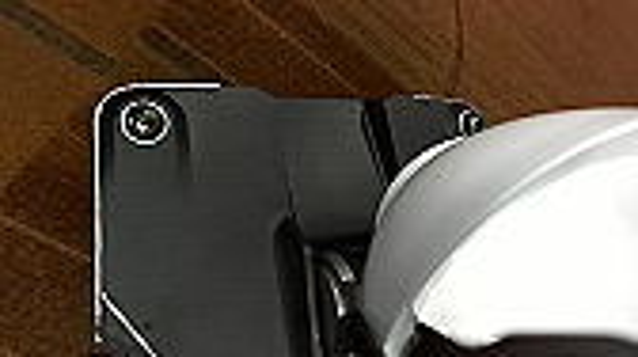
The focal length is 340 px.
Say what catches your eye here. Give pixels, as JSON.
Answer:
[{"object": "white bowl", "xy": [510, 229]}]

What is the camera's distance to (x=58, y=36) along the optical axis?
0.646m

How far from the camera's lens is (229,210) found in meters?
0.456

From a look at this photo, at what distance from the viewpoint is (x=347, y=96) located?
87.7cm

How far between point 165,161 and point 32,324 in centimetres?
39.0

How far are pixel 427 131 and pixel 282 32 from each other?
43.9 cm

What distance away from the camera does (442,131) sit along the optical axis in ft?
2.067

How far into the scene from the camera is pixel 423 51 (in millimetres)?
980

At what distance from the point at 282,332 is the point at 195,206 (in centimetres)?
19.4

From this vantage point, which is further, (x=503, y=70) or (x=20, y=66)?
(x=503, y=70)

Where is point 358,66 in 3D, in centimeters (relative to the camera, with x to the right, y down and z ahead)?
(10.4, -29.5, 90.5)

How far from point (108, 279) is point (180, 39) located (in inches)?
20.56

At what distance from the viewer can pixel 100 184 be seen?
402mm

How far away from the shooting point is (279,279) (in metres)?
0.448

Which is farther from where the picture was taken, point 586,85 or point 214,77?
point 586,85

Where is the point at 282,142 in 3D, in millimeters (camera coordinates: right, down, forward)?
(-53, -54, 509)

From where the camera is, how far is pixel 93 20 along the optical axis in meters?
0.670
